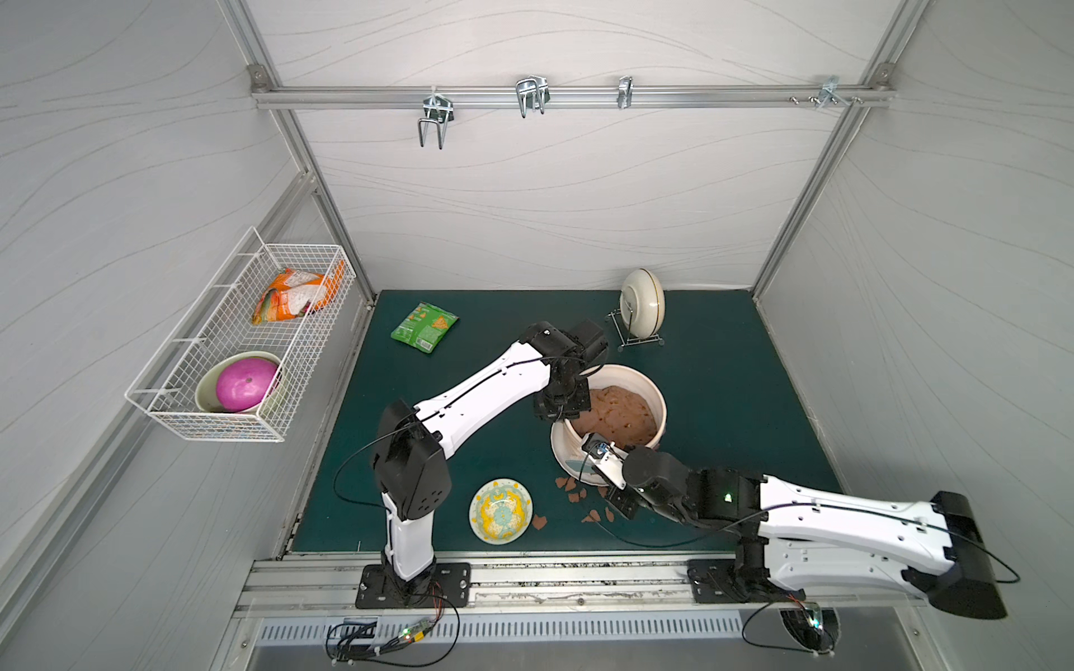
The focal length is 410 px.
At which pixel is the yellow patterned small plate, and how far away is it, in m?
(501, 508), 0.831 m
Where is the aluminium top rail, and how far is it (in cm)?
(410, 99), 79.4 cm
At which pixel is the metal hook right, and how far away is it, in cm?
(829, 89), 78.3 cm
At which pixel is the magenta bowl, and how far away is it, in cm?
(243, 383), 57.9 cm
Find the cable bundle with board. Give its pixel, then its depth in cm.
(442, 628), 71.2 cm
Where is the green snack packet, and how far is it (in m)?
(424, 328), 1.114 m
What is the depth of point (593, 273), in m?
1.223
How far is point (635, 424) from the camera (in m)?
0.844
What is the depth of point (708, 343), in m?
1.121
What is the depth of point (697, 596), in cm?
73.8
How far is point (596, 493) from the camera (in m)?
0.860
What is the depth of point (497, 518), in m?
0.820
